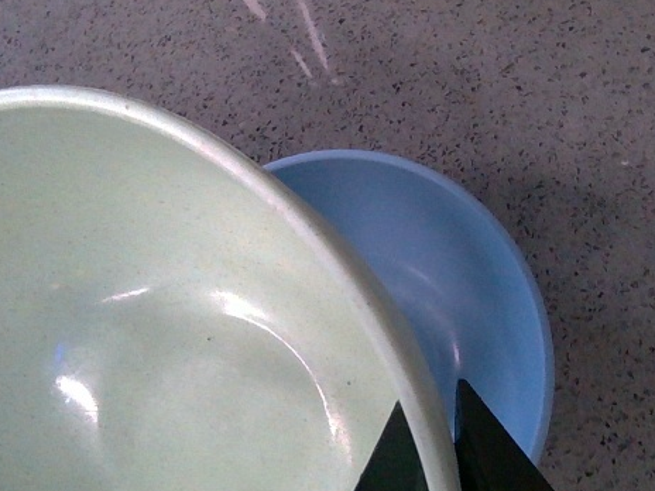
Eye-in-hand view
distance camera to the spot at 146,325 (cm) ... 14.2
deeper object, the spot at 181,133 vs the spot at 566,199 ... spot at 566,199
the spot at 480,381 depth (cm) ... 18.7
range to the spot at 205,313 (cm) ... 13.8
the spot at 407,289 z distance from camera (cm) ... 21.1
